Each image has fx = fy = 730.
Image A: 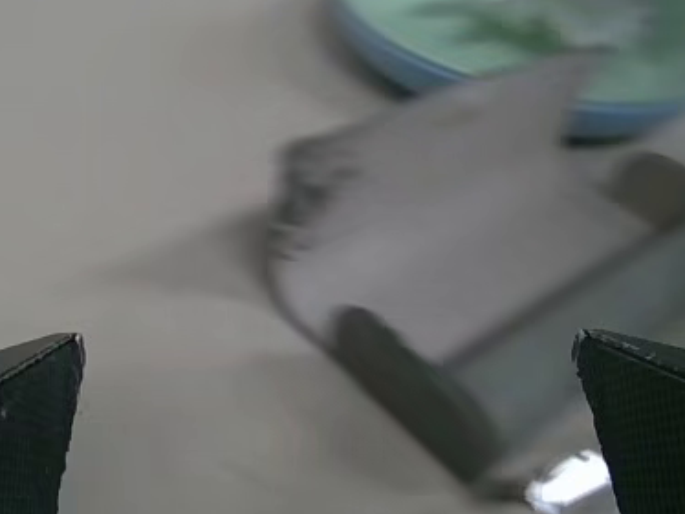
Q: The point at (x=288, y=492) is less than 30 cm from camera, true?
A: Yes.
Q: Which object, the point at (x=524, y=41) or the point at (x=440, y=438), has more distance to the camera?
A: The point at (x=524, y=41).
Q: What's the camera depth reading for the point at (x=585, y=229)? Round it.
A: 28 cm.
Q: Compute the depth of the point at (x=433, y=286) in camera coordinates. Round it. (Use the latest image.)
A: 24 cm.
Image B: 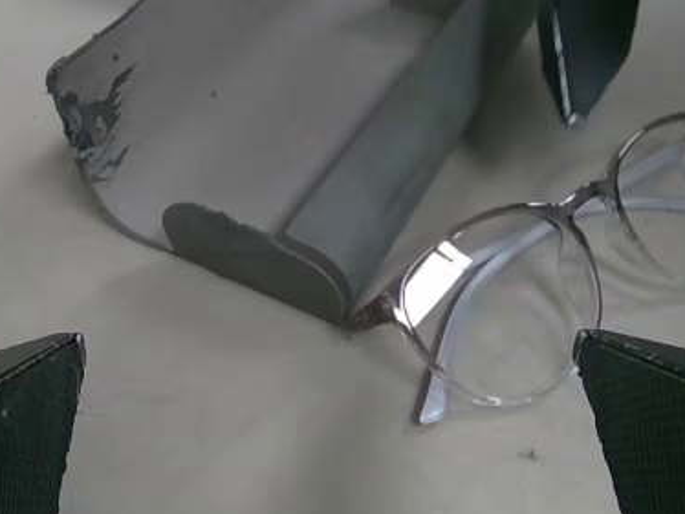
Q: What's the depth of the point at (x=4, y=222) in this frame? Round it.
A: 22 cm.
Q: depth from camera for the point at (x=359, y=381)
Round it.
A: 18 cm.
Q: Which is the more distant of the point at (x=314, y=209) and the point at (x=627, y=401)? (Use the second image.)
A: The point at (x=314, y=209).
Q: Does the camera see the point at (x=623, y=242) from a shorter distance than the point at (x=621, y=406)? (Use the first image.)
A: No.
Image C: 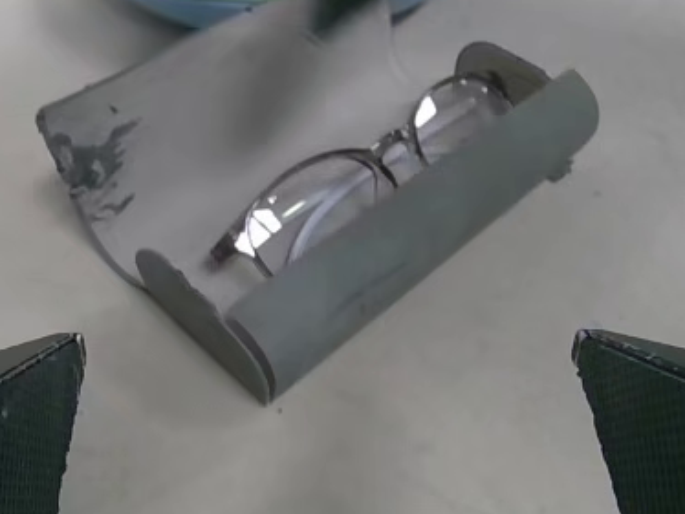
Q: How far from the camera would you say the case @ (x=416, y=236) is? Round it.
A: 22 cm.
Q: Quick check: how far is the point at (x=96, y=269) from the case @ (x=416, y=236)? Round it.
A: 10 cm.
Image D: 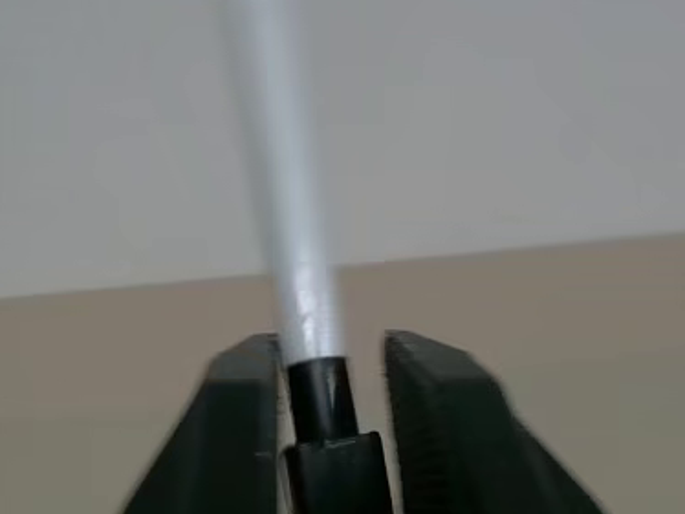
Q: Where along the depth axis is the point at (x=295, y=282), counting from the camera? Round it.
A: 9 cm.
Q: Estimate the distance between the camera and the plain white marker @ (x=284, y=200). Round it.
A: 9 cm.
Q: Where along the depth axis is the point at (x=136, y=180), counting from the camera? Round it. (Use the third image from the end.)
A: 22 cm.
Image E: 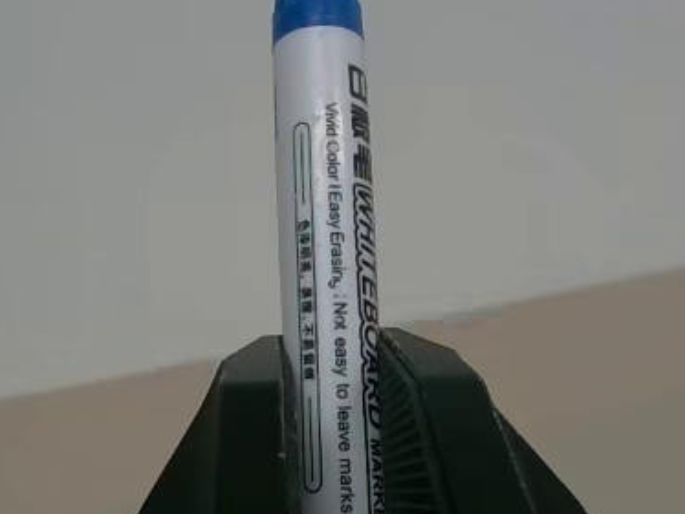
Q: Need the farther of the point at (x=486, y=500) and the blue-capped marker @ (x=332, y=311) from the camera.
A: The blue-capped marker @ (x=332, y=311).
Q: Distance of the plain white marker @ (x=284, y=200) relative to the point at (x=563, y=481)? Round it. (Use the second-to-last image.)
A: 5 cm.
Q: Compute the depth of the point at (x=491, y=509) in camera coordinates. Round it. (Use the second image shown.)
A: 16 cm.
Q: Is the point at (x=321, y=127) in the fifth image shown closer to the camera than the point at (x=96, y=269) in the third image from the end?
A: Yes.
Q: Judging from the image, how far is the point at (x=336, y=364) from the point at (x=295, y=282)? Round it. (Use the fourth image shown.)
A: 1 cm.
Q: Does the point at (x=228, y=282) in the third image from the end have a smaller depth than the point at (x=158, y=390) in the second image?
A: No.
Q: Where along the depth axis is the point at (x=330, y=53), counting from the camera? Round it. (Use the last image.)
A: 10 cm.
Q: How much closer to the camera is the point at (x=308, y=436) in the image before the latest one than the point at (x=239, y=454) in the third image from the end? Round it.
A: 10 cm.
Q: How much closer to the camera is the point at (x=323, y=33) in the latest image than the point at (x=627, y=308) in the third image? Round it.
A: 12 cm.
